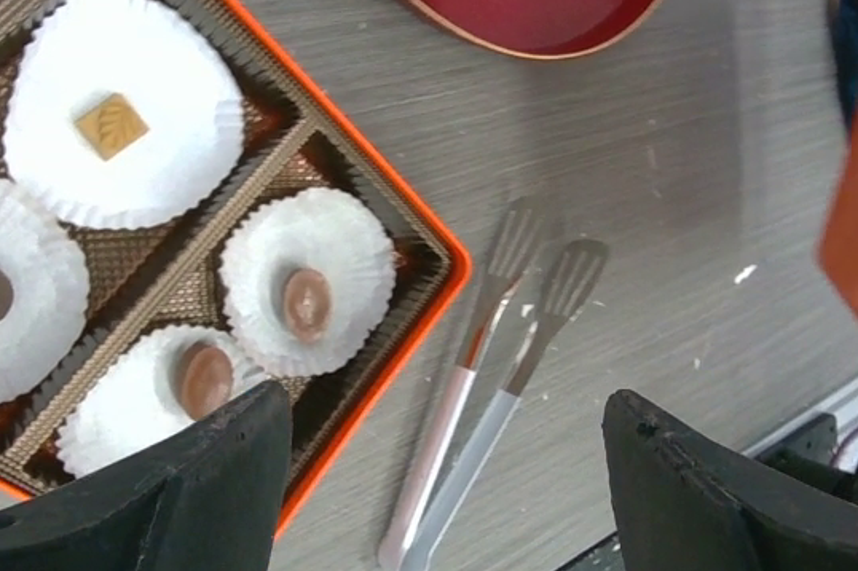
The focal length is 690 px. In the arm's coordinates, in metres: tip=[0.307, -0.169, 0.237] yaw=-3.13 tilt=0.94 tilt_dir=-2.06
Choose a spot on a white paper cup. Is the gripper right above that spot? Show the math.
White paper cup: pixel (318, 233)
Going straight down, the gripper lands at: (204, 316)
Gap right in the image ≈ 0.057 m
Gap up in the image ≈ 0.040 m
Image right, in the arm's axes = (cos(yaw), sin(yaw)) = (cos(-3.13), sin(-3.13)) = (-1.000, -0.012)
Image up, in the arm's axes = (-sin(yaw), cos(yaw)) = (0.012, -1.000)
Move = gap right · image right + gap up · image up = 0.057 · (-1.000, -0.012) + 0.040 · (0.012, -1.000) = (-0.057, -0.041) m
Goal = tip + move = (0.307, -0.169) + (-0.057, -0.041) = (0.250, -0.210) m
Length of the move = √((-0.057)² + (-0.041)²) = 0.070 m
Lined up (within 0.02 m)? 0.070 ≥ 0.02, so no
